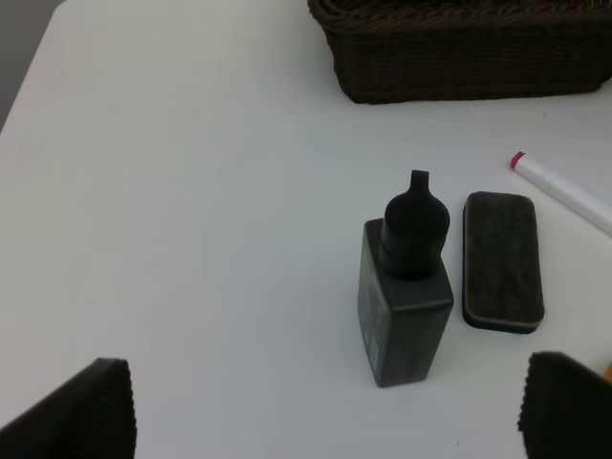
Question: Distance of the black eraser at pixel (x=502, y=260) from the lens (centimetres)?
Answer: 40.8 cm.

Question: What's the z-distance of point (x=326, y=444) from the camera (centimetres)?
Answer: 35.9 cm.

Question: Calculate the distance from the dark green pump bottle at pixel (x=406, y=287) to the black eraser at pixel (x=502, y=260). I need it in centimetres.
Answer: 13.7 cm.

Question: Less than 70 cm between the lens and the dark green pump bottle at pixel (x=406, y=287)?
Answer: Yes.

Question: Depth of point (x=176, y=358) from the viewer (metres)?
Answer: 0.395 m.

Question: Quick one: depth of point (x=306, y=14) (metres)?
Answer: 0.617 m.

